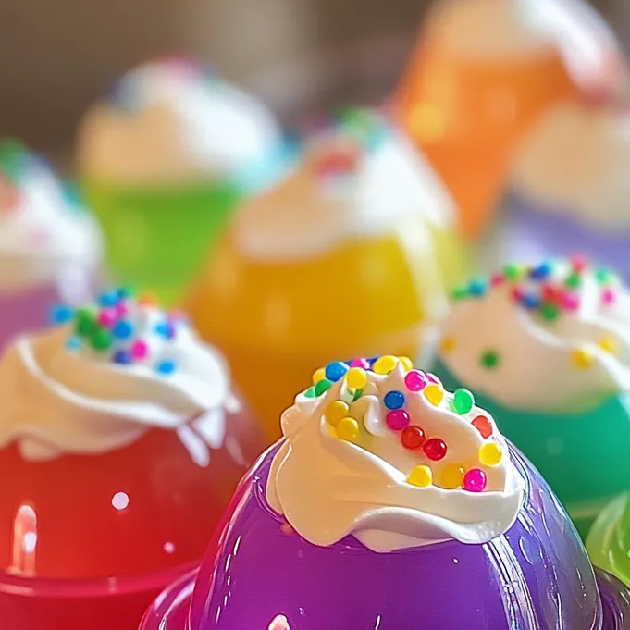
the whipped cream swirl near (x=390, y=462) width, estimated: 2.4 cm
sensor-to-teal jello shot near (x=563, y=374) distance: 25.5 cm
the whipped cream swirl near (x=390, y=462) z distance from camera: 21.5 cm
